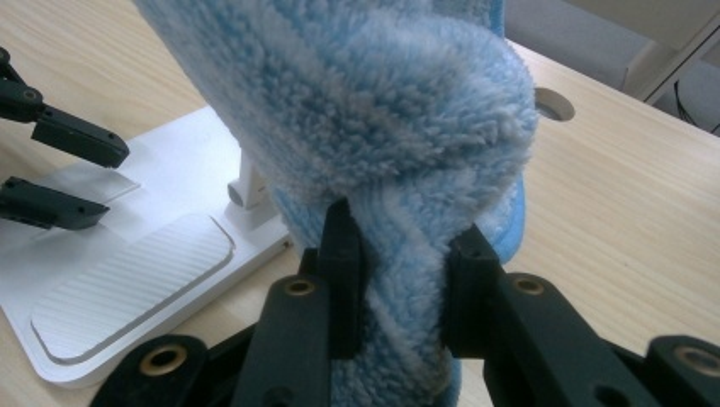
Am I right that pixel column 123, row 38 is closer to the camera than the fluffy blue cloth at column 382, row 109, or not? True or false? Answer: false
